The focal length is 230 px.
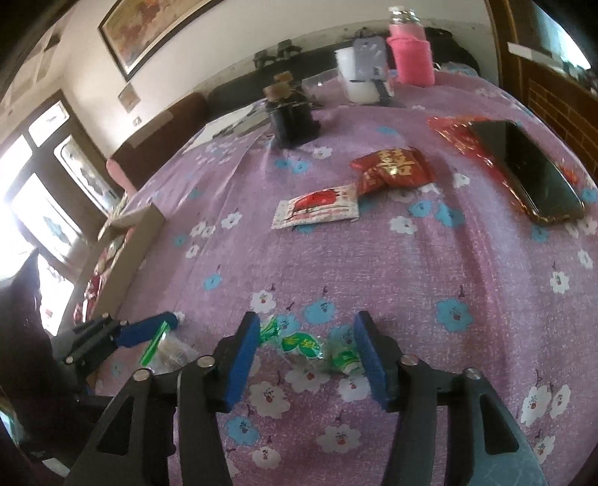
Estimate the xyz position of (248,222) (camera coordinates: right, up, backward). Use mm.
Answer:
(-55, 35, -221)

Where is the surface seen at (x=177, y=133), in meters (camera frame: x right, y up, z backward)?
(-0.931, 0.902, -1.314)

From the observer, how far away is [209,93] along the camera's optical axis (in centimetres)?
135.7

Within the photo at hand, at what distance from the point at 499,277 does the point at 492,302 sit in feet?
0.059

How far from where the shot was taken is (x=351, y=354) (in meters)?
0.115

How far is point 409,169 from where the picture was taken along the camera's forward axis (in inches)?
6.51

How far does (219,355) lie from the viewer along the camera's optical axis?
82mm

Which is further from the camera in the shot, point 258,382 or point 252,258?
point 252,258

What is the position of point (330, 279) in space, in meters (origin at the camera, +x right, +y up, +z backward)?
(0.017, -0.014, -0.151)

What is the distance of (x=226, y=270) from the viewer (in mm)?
192

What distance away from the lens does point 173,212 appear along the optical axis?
1.017 feet

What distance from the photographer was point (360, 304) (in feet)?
0.438

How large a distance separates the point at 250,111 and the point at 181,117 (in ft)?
4.222

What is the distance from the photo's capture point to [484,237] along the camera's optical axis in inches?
4.82

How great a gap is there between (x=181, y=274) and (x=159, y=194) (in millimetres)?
294

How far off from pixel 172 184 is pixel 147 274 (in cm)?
24.1

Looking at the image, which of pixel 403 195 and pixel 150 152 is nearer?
pixel 403 195

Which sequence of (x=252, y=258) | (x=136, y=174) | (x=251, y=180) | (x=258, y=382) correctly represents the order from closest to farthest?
1. (x=258, y=382)
2. (x=252, y=258)
3. (x=251, y=180)
4. (x=136, y=174)

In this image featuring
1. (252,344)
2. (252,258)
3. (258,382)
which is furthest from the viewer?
(252,258)

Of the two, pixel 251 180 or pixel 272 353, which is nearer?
pixel 272 353

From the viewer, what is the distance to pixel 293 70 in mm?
1098

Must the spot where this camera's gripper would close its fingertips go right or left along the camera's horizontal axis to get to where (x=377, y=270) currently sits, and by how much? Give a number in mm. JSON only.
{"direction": "right", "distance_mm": 46}

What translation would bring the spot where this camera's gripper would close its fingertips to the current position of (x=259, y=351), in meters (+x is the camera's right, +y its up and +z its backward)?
(-0.030, -0.024, -0.007)

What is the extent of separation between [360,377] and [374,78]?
0.366 m

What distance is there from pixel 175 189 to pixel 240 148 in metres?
0.146

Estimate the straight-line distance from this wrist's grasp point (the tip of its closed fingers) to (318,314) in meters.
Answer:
0.013

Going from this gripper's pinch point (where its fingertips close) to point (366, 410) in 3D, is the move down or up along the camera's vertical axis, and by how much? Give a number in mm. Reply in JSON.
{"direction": "down", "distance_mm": 41}
